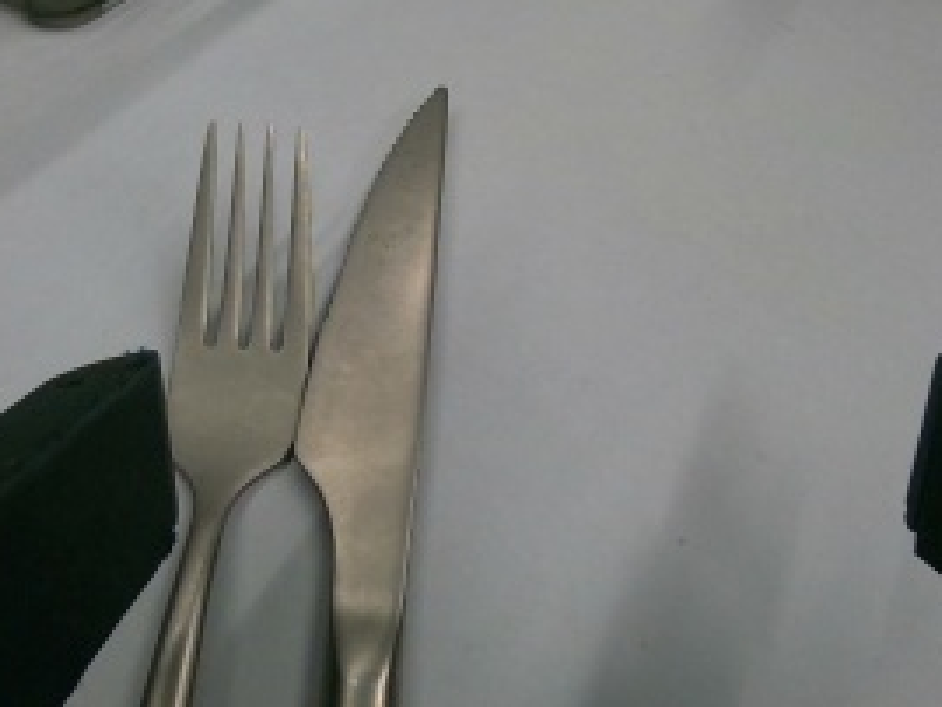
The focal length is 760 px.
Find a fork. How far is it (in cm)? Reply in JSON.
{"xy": [239, 372], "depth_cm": 13.5}
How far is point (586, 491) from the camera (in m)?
0.131
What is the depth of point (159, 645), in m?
0.108
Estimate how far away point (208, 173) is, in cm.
15.9
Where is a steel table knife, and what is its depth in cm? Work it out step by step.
Location: (365, 379)
Endpoints: (302, 409), (417, 420)
Span in the image = √((417 - 302)² + (420 - 409)²) = 116 px
Physical span ≈ 2.0 cm
Depth = focal length × physical span / span in the image = 760 × 2.0 / 116 = 13.1 cm
